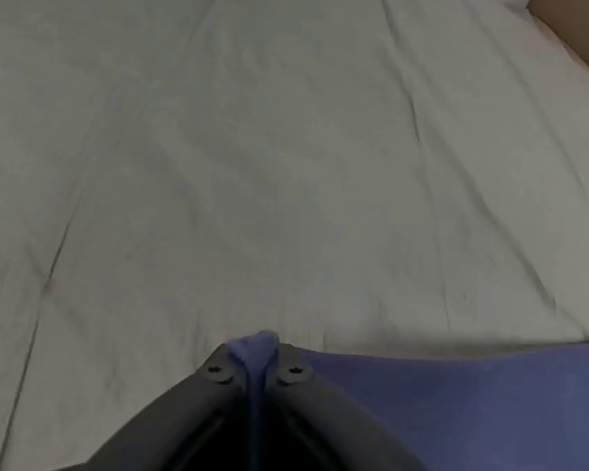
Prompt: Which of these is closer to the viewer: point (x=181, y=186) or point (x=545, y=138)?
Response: point (x=181, y=186)

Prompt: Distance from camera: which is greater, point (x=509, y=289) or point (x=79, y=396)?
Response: point (x=509, y=289)

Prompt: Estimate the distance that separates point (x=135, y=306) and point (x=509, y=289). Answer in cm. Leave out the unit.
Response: 28

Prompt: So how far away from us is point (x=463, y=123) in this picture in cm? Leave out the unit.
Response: 41

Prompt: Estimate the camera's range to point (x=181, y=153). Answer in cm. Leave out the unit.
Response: 32

